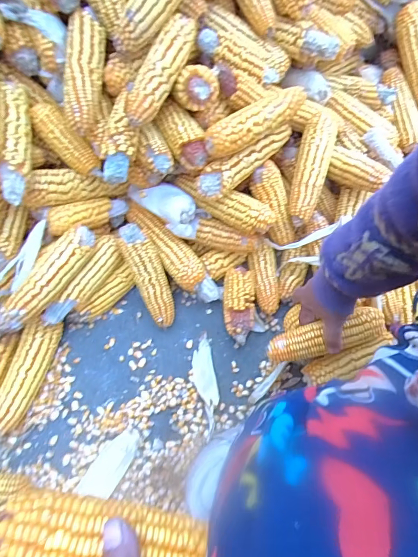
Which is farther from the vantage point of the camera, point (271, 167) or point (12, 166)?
point (271, 167)

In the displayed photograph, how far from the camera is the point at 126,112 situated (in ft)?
1.599

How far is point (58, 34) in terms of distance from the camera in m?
0.486

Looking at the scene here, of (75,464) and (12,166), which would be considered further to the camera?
(75,464)

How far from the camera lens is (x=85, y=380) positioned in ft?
1.845

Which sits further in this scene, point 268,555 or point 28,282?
point 28,282

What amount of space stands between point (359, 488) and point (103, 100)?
0.551 metres

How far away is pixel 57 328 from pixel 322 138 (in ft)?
1.655

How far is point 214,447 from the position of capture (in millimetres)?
499

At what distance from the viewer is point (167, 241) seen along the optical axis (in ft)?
1.932

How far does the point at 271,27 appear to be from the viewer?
1.830 ft

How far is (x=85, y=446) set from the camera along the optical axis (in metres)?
0.520

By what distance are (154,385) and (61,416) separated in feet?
0.449

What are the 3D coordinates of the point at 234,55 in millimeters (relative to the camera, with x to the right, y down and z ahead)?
(37, -328, 546)

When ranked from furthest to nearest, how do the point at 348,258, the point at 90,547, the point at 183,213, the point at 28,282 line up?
the point at 183,213
the point at 28,282
the point at 348,258
the point at 90,547

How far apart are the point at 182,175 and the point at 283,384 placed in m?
0.368

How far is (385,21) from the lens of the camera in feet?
2.298

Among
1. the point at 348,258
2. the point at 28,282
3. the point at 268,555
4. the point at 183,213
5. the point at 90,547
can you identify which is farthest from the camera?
the point at 183,213

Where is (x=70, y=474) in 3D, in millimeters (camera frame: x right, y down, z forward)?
(-187, 266, 502)

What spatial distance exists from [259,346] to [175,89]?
0.407m

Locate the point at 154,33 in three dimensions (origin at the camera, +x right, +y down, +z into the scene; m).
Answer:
(-0.073, -0.329, 0.496)

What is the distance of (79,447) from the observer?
0.519m

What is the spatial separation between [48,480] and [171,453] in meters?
0.167
